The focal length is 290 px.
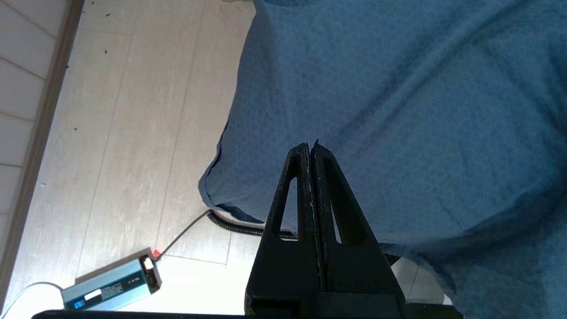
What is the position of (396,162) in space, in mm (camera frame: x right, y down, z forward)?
(99, 0, 256)

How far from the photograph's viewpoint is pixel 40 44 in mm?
903

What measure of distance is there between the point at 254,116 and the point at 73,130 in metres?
0.980

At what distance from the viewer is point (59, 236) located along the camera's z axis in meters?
0.932

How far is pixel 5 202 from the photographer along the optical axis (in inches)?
34.88

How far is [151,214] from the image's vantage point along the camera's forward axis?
93.5cm

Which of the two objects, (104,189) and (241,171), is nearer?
(241,171)

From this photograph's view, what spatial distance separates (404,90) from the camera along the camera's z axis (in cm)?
23.9

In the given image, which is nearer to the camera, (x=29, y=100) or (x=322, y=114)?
(x=322, y=114)

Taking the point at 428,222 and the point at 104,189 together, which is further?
the point at 104,189

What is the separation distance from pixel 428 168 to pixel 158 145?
893mm

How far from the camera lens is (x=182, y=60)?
971mm

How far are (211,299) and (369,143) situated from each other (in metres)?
0.843

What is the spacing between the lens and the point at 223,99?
960 mm

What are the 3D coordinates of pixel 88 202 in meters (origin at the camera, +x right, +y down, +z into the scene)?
(-0.648, 0.129, 0.944)

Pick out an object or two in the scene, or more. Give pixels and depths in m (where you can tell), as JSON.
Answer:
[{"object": "blue power box", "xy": [111, 285], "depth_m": 0.869}, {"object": "coiled cable", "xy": [238, 227]}]

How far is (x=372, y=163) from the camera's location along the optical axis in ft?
0.846

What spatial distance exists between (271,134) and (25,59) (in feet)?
3.360
